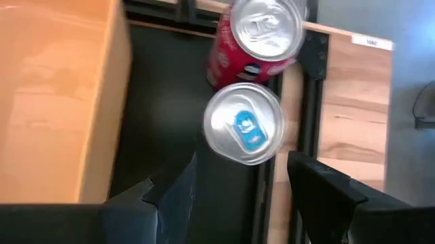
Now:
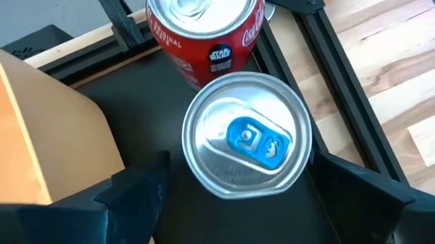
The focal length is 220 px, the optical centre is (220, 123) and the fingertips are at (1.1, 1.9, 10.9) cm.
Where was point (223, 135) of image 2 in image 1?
[233, 116]
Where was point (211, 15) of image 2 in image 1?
[261, 45]
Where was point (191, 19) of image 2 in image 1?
[249, 39]
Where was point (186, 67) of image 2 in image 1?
[223, 63]
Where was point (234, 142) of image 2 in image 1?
[236, 123]
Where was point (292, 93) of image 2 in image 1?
[281, 116]
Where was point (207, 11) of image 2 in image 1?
[261, 41]
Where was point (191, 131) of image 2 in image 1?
[215, 103]
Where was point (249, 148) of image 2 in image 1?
[243, 132]
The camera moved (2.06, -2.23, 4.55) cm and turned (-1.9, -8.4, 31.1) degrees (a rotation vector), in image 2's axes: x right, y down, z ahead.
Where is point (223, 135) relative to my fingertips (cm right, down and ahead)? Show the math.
Same point in image 1: (233, 116)
Lens distortion: small
Without the rotation = (233, 116) rotated by (1.9, 8.4, -31.1) degrees = (257, 94)
Shift in y = 94 - 135 = -41 px
Pixels from centre = 94 - 123 = -29 px
Depth = (focal length * move down - pixels from centre * move ahead) / shift = (220 * (-2.23) - (-29) * 4.55) / (-41) = (-490.6 - (-131.95)) / (-41) = -358.65 / (-41) = 8.7 cm
Right of the camera = (x - centre x) * depth / focal length = (223 - 220) * 8.7 / 220 = 0.1 cm
Down from the camera = (y - centre y) * depth / focal length = (135 - 123) * 8.7 / 220 = 0.5 cm
Offset = (right, down, depth) - fingertips = (0.1, 0.5, 8.7) - (1.1, 1.9, 10.9) = (-1.0, -1.4, -2.2) cm
Between the fingers? no
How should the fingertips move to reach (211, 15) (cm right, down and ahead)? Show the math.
Same point in image 1: (261, 45)
Lens distortion: small
Without the rotation = (261, 45) rotated by (1.9, 8.4, -31.1) degrees = (244, 16)
Shift in x = 244 - 211 = 33 px
Pixels from centre = 244 - 220 = 24 px
Depth = (focal length * move right - pixels from centre * move ahead) / shift = (220 * 2.06 - 24 * 4.55) / 33 = (453.2 - 109.2) / 33 = 344 / 33 = 10.4 cm
Right of the camera = (x - centre x) * depth / focal length = (211 - 220) * 10.4 / 220 = -0.4 cm
Down from the camera = (y - centre y) * depth / focal length = (15 - 123) * 10.4 / 220 = -5.1 cm
Offset = (right, down, depth) - fingertips = (-0.4, -5.1, 10.4) - (1.1, 1.9, 10.9) = (-1.5, -7.0, -0.5) cm
Between the fingers? no
